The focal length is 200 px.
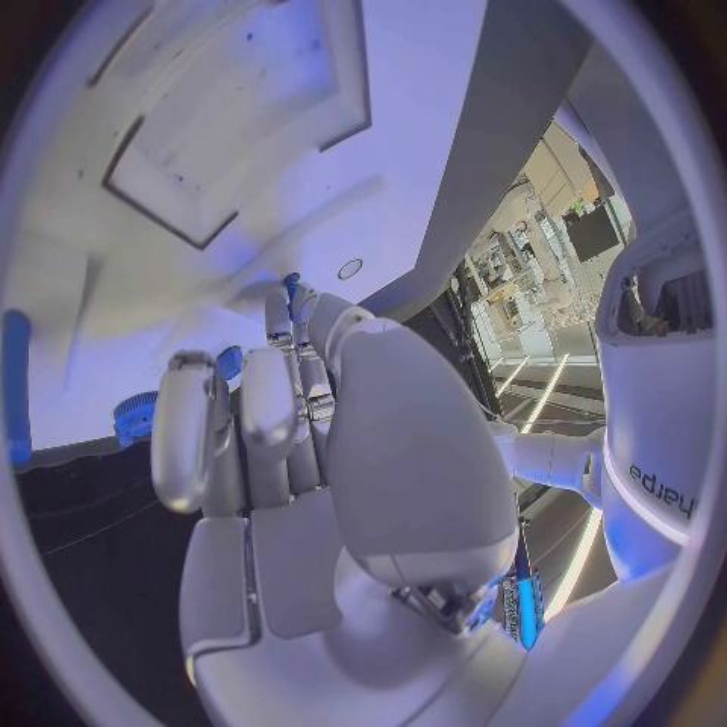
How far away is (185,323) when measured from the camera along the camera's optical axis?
0.101 meters

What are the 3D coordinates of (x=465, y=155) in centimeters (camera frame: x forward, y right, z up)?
(10.3, 7.8, 11.7)

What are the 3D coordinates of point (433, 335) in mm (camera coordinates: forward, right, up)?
(680, 273, 76)

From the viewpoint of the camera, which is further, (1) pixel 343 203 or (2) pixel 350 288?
(2) pixel 350 288

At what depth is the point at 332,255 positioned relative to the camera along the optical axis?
13.5 centimetres

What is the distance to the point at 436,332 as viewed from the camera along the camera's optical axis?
68.0 cm

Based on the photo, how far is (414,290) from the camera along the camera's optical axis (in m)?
0.360

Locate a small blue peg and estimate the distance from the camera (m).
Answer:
(293, 287), 0.124 m

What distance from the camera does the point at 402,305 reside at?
0.420 metres

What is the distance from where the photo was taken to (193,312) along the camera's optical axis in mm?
98

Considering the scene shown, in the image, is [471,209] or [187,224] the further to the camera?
[471,209]

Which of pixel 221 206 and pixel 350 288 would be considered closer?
pixel 221 206

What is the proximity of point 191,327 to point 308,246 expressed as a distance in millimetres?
88

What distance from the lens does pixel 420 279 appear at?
32.4 cm

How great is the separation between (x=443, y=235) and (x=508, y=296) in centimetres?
334.9

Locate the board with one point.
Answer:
(273, 123)

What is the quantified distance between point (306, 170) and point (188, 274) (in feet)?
0.225

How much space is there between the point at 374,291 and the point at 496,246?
136.53 inches

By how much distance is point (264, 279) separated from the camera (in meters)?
0.114
